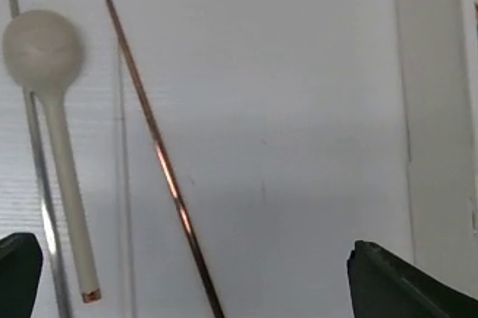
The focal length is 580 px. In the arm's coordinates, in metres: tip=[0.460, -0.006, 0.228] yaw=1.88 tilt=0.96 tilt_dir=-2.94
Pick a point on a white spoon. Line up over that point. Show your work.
White spoon: at (43, 49)
Going straight down, the gripper lands at: (154, 235)
Error right in the image ≈ -0.066 m
Error up in the image ≈ 0.106 m
Image right, in the arm's axes = (cos(yaw), sin(yaw)) = (cos(1.88), sin(1.88)) = (-0.304, 0.953)
Image up, in the arm's axes = (-sin(yaw), cos(yaw)) = (-0.953, -0.304)
Move = error right · image right + error up · image up = -0.066 · (-0.304, 0.953) + 0.106 · (-0.953, -0.304) = (-0.081, -0.095) m
Goal = tip + move = (0.460, -0.006) + (-0.081, -0.095) = (0.379, -0.101) m
Length of the move = √((-0.081)² + (-0.095)²) = 0.125 m
Lined up to begin with (within 0.02 m)? 0.125 ≥ 0.02, so no
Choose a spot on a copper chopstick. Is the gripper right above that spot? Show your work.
Copper chopstick: at (118, 25)
Going straight down, the gripper lands at: (154, 235)
Error right in the image ≈ -0.025 m
Error up in the image ≈ 0.130 m
Image right, in the arm's axes = (cos(yaw), sin(yaw)) = (cos(1.88), sin(1.88)) = (-0.304, 0.953)
Image up, in the arm's axes = (-sin(yaw), cos(yaw)) = (-0.953, -0.304)
Move = error right · image right + error up · image up = -0.025 · (-0.304, 0.953) + 0.130 · (-0.953, -0.304) = (-0.116, -0.063) m
Goal = tip + move = (0.460, -0.006) + (-0.116, -0.063) = (0.344, -0.069) m
Length of the move = √((-0.116)² + (-0.063)²) = 0.132 m
Lined up (within 0.02 m)? 0.132 ≥ 0.02, so no
